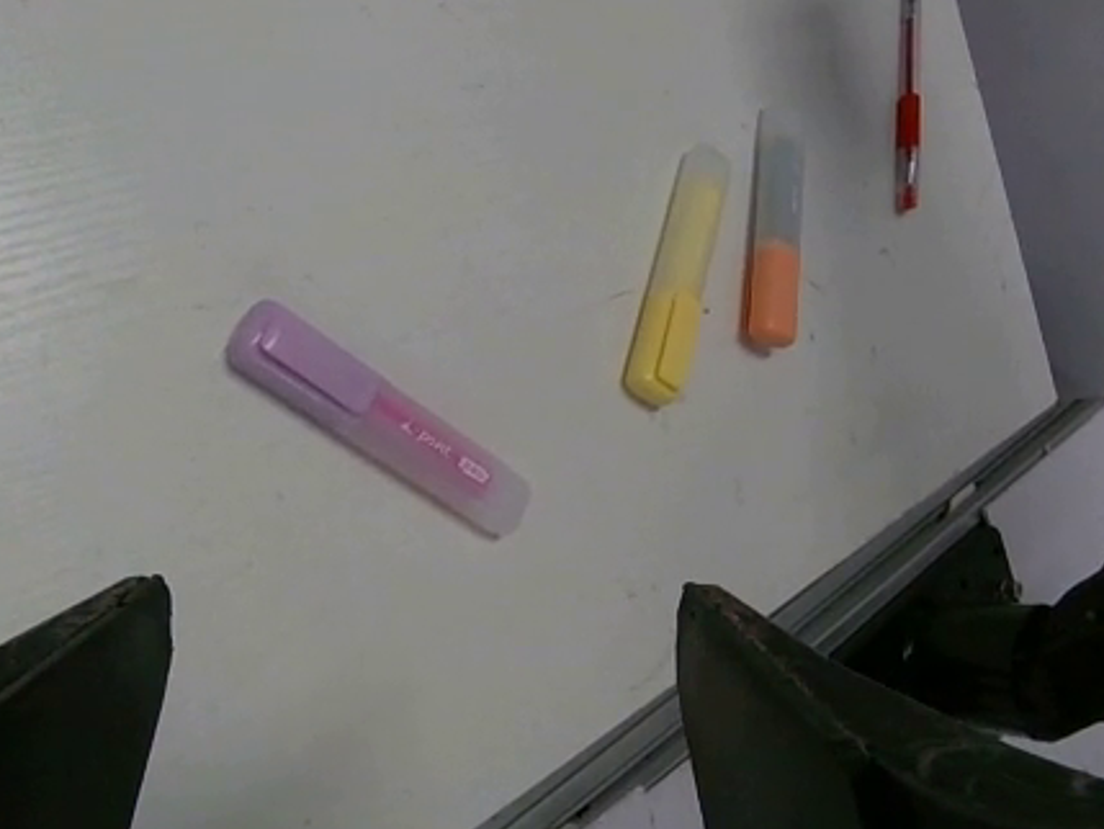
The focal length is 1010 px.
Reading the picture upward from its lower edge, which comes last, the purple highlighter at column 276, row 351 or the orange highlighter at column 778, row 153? the orange highlighter
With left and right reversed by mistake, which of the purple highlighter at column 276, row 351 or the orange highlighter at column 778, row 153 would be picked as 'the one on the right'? the purple highlighter
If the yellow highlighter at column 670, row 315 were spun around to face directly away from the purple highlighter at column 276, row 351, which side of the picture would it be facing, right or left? right
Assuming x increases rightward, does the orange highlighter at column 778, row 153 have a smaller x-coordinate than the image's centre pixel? no
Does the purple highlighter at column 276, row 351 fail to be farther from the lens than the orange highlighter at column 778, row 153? yes
